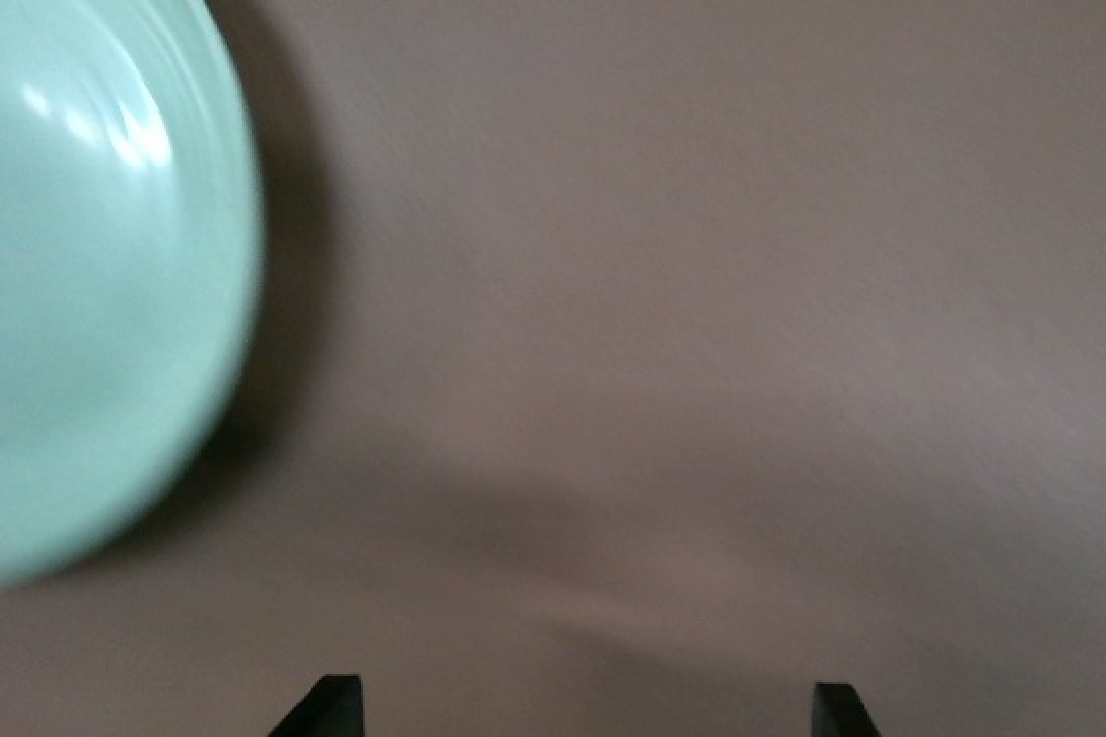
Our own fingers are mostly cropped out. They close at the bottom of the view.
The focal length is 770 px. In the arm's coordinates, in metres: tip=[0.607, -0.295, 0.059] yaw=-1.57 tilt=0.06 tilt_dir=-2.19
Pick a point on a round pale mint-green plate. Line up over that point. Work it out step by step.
Round pale mint-green plate: pixel (129, 166)
Spot straight below the gripper: (591, 616)
Offset right in the picture ~ -0.117 m
Offset up in the picture ~ 0.128 m
Picture right, in the arm's axes = (cos(yaw), sin(yaw)) = (cos(-1.57), sin(-1.57)) = (0.001, -1.000)
Picture up, in the arm's axes = (-sin(yaw), cos(yaw)) = (1.000, 0.001)
Move = offset right * picture right + offset up * picture up = -0.117 * (0.001, -1.000) + 0.128 * (1.000, 0.001) = (0.128, 0.117) m
Target = tip + move = (0.607, -0.295) + (0.128, 0.117) = (0.735, -0.178) m
Distance to move = sqrt(0.128**2 + 0.117**2) = 0.173 m
Lined up before moving (within 0.02 m)? 0.173 >= 0.02, so no
